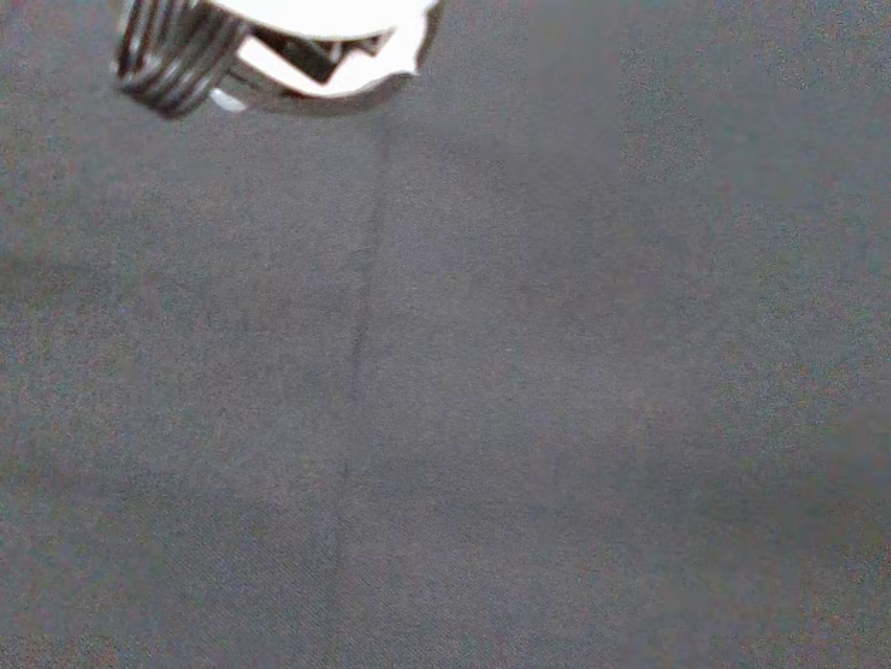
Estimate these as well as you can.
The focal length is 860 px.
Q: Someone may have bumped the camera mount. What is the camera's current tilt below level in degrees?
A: 54
